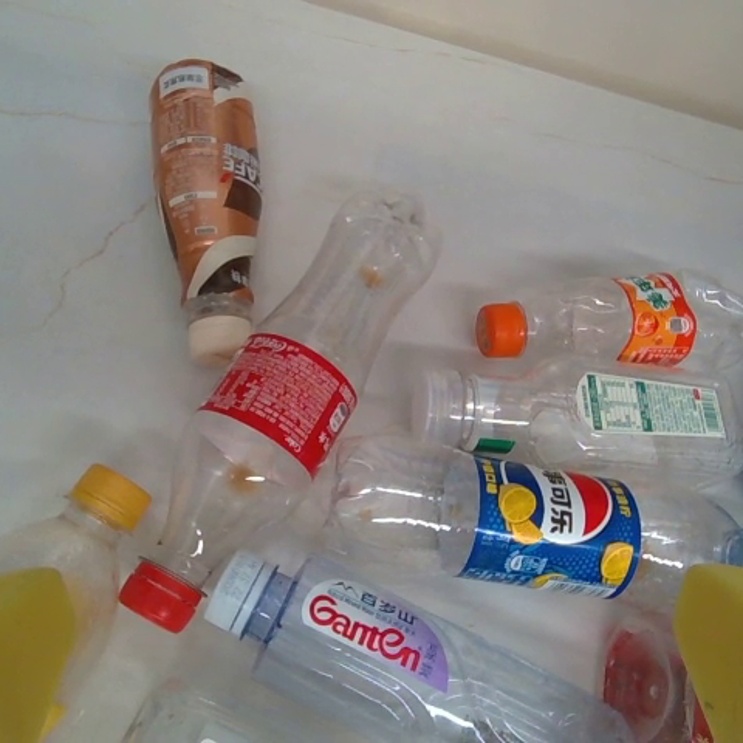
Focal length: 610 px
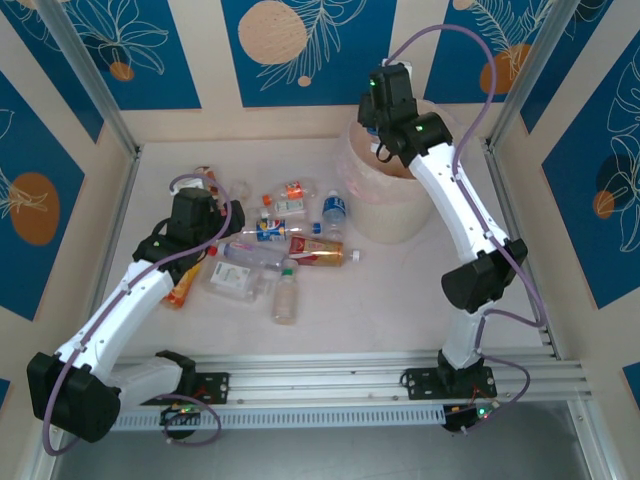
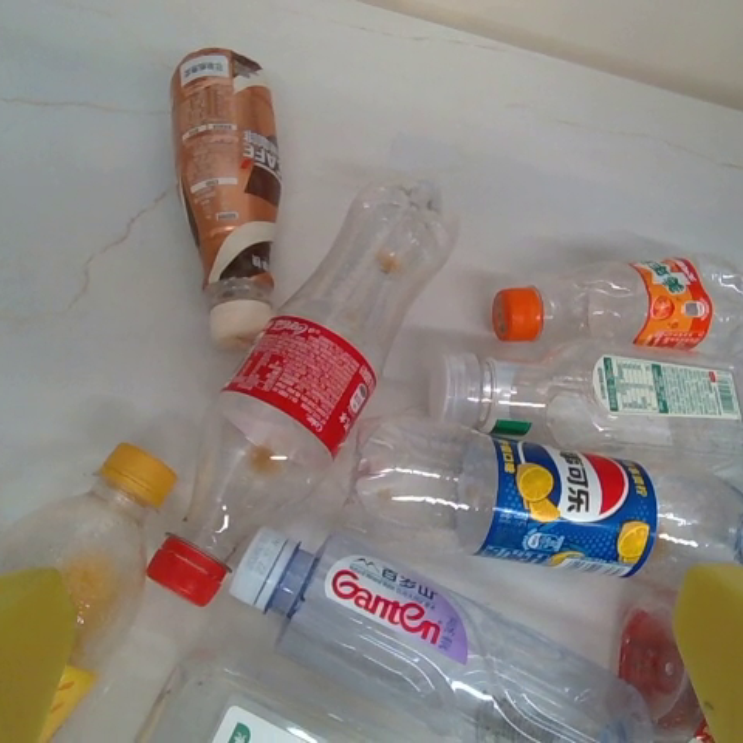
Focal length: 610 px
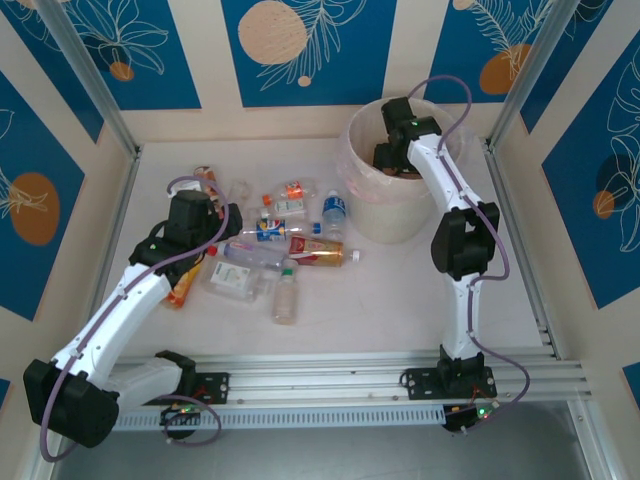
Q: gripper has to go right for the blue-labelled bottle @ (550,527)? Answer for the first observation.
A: Yes
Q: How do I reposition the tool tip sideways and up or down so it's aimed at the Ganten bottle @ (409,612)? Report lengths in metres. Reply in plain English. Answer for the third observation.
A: Move 0.02 m right and 0.12 m down.
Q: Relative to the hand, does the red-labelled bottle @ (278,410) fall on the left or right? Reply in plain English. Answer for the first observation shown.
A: Left, as far as I can tell.
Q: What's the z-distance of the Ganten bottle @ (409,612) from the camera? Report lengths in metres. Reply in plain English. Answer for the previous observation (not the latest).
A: That's 0.24 m.
